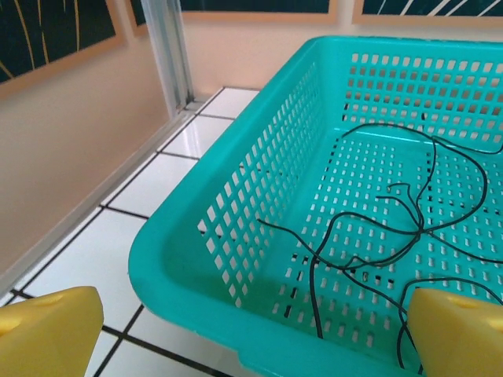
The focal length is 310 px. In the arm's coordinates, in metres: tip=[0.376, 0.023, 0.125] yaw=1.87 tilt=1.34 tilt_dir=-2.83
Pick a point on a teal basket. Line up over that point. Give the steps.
Teal basket: at (225, 276)
Going straight down, the gripper lands at: (255, 323)
Offset right in the picture ≈ -0.019 m
Offset up in the picture ≈ 0.063 m
Picture right, in the arm's axes = (cos(yaw), sin(yaw)) = (cos(1.87), sin(1.87)) = (-0.295, 0.956)
Picture up, in the arm's axes = (-sin(yaw), cos(yaw)) = (-0.956, -0.295)
Move = offset right * picture right + offset up * picture up = -0.019 * (-0.295, 0.956) + 0.063 * (-0.956, -0.295) = (-0.055, -0.037) m
Target = tip + move = (0.376, 0.023) + (-0.055, -0.037) = (0.321, -0.014) m
Distance to move = sqrt((-0.055)^2 + (-0.037)^2) = 0.066 m
Lined up already (within 0.02 m)? 0.066 >= 0.02, so no
